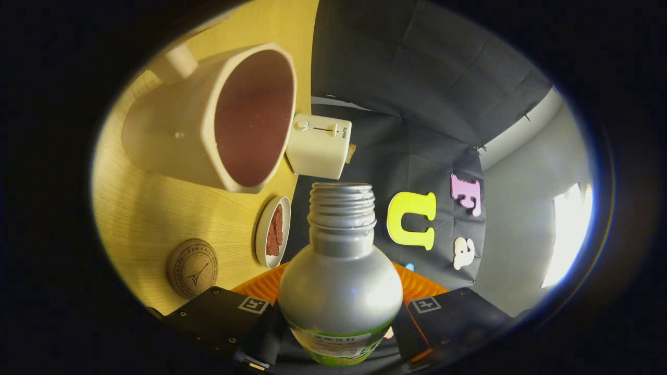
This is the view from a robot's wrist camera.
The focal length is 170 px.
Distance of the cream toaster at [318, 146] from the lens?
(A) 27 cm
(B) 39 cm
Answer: B
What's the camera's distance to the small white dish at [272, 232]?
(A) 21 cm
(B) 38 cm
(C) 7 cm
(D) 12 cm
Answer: B
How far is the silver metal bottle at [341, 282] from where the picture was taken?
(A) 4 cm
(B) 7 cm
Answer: B
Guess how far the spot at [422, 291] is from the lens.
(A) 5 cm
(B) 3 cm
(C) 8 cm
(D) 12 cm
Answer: C
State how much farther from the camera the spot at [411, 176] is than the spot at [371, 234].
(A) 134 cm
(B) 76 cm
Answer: B
